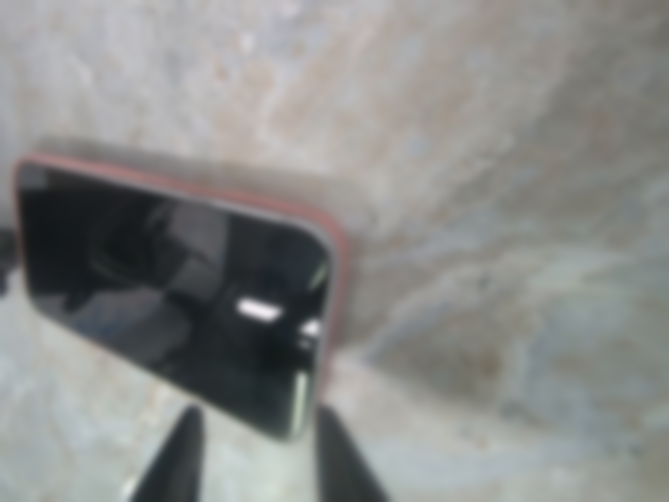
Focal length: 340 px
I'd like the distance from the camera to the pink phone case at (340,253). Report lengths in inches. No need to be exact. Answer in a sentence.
The range from the camera to the pink phone case at (340,253) is 4 in.
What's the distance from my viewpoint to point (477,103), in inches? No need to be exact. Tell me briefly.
Measured from the camera, point (477,103) is 4 in away.
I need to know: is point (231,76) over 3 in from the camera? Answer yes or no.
yes
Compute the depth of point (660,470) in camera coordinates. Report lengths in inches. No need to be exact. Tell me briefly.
Point (660,470) appears at a camera distance of 4 in.
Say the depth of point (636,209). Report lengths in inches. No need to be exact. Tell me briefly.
By my estimate, point (636,209) is 4 in from the camera.
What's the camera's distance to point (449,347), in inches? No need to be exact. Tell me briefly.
Point (449,347) lies at roughly 4 in from the camera.
